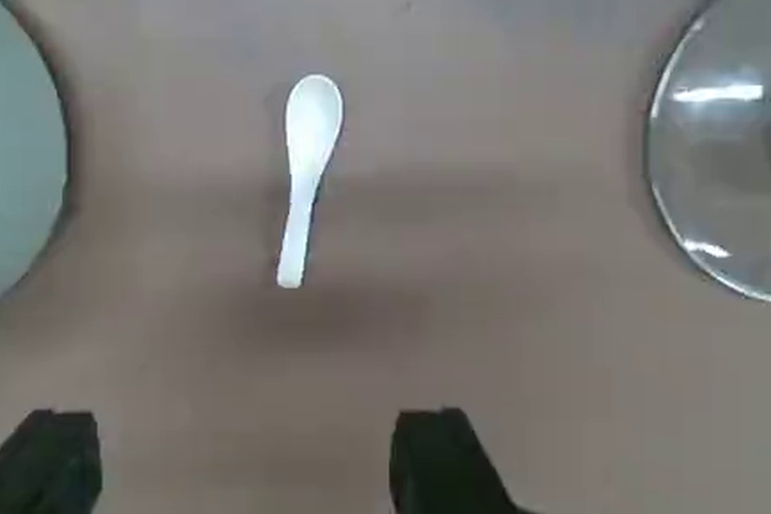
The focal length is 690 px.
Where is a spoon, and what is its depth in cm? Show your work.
Location: (304, 178)
Edges: (308, 251), (316, 75)
Size in pixels = √((316 − 308)² + (251 − 75)²) = 176 px
Real size ≈ 12.0 cm
Distance from the camera = focal length × real size / size in pixels = 690 × 12.0 / 176 = 47.0 cm
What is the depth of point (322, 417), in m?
0.50
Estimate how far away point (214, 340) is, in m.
0.49
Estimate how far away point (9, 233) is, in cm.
37.9
